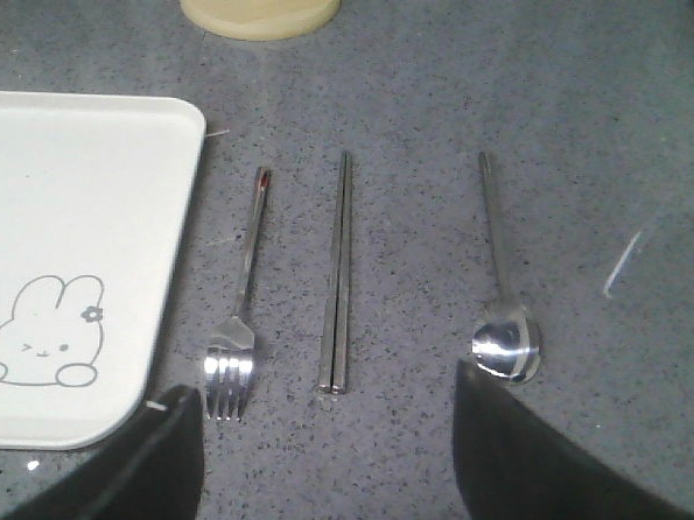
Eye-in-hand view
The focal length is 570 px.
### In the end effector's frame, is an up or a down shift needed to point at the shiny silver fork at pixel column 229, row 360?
down

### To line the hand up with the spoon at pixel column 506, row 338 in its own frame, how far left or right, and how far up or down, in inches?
3.9 in to the right, 3.0 in down

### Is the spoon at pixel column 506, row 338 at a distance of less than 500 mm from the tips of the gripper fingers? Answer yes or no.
yes

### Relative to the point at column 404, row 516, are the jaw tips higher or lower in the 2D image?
higher

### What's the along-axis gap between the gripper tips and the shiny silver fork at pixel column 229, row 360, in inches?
6.7 in

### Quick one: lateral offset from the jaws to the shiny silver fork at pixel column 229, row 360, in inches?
2.1 in to the left

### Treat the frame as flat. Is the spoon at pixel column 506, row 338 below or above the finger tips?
above

